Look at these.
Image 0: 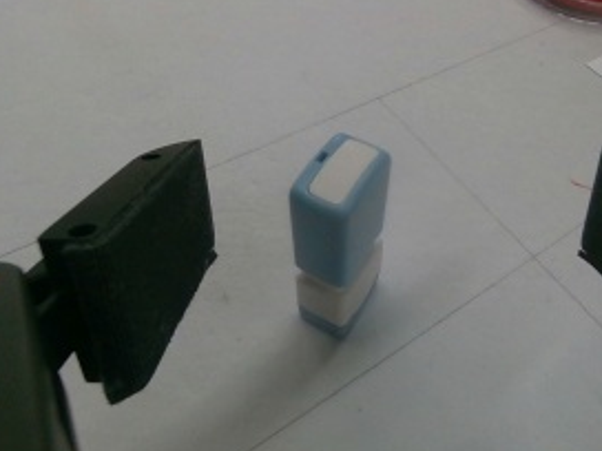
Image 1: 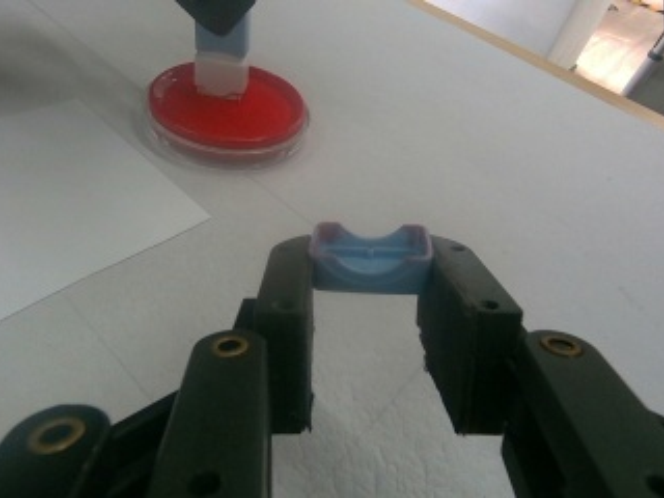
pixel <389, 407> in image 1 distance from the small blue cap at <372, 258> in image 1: 3.0 inches
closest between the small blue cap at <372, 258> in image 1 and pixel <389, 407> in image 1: The small blue cap at <372, 258> in image 1
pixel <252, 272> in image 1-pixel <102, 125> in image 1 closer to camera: Pixel <252, 272> in image 1
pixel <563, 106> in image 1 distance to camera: 13.0 inches
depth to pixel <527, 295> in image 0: 5.8 inches
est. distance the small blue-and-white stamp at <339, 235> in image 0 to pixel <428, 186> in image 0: 3.3 inches
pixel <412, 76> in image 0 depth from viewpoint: 8.1 inches
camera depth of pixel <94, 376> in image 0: 3.1 inches
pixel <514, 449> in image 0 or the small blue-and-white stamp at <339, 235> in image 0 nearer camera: The small blue-and-white stamp at <339, 235> in image 0
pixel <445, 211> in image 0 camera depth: 6.6 inches
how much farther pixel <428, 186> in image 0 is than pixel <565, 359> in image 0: 1.5 inches
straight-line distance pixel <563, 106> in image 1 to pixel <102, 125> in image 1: 12.0 inches
